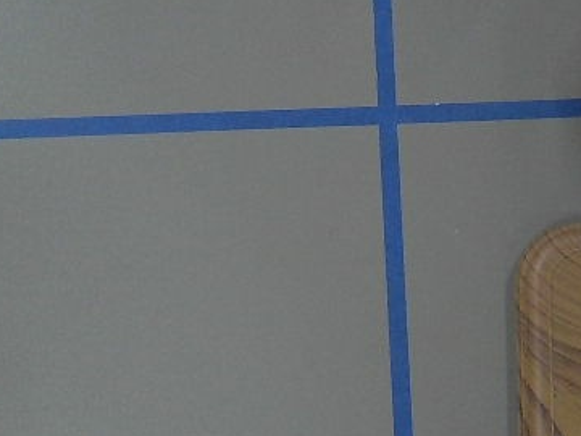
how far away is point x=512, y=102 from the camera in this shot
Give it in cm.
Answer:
39.7
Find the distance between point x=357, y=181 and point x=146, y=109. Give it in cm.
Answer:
11.9
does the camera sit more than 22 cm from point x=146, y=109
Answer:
yes
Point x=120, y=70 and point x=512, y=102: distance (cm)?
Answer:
21.1
